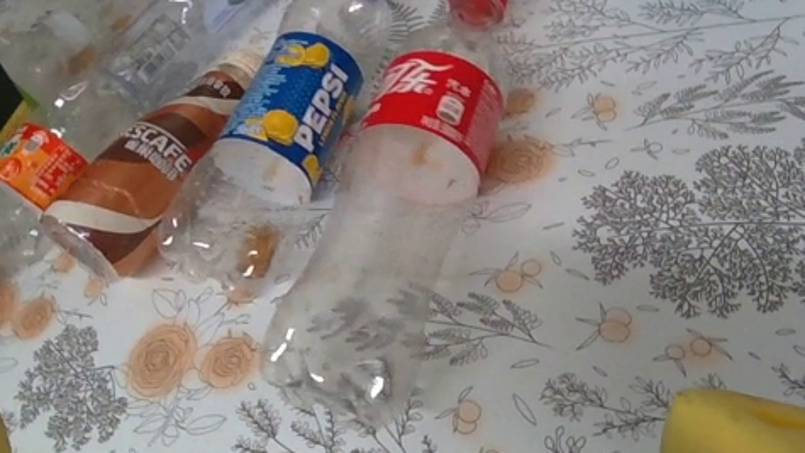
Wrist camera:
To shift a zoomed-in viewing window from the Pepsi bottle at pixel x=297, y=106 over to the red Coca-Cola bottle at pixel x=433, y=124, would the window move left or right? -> Right
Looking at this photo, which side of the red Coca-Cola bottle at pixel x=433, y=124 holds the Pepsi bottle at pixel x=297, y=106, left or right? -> Left
